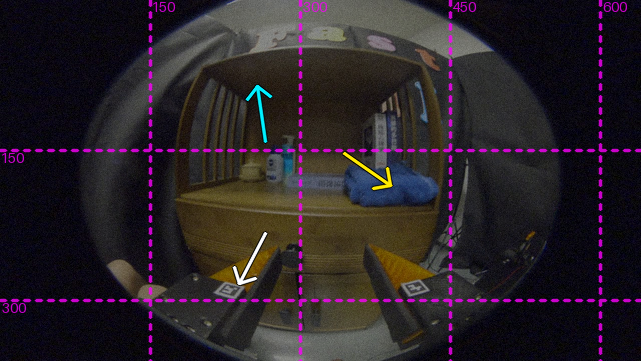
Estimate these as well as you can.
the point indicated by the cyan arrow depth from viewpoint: 41.5 cm
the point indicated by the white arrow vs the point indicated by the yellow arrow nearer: the point indicated by the white arrow
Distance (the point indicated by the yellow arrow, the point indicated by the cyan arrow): 53.6 cm
